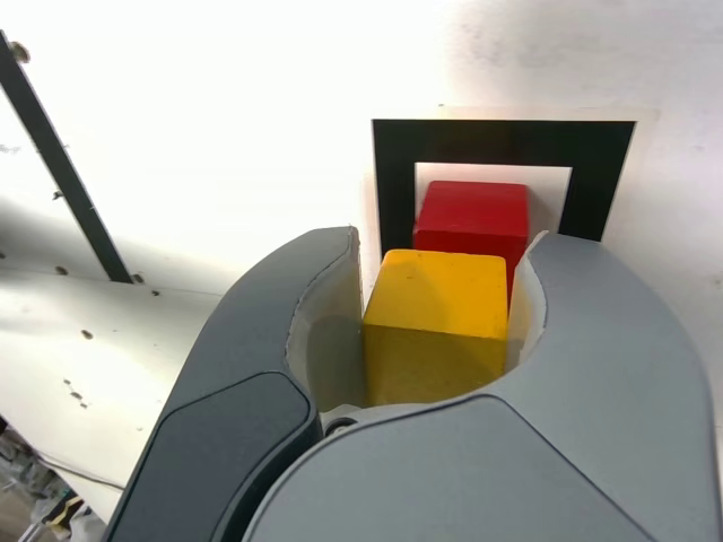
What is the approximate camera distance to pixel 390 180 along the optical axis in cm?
19.5

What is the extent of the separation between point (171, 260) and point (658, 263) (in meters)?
0.253

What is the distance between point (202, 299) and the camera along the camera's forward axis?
28.0 centimetres

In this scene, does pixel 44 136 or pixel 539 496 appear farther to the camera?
pixel 44 136

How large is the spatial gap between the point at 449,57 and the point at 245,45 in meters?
0.081

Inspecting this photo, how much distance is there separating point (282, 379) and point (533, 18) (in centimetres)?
14.3

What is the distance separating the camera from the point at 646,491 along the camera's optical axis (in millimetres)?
50

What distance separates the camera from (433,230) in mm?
158

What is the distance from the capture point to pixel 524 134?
168 millimetres

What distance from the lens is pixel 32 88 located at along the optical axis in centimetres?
21.5

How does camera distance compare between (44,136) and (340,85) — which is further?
(44,136)

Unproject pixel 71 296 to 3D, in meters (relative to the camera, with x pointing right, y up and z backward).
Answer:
(-0.208, -0.018, -0.317)

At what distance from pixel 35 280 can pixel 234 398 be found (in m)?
0.326

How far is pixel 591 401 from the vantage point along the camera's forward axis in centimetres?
6.1

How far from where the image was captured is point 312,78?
176 millimetres

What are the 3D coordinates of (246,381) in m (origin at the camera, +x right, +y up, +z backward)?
(-0.019, -0.018, -0.074)

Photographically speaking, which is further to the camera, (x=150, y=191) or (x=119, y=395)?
(x=119, y=395)

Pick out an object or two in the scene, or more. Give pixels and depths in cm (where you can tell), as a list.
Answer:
- thin black strip [57,169]: 24.4 cm
- yellow cube [435,322]
- red cube [475,219]: 16.1 cm
